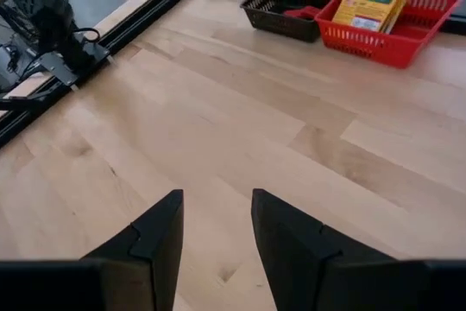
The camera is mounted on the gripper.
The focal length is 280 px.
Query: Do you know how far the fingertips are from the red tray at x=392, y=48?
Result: 416 millimeters from the fingertips.
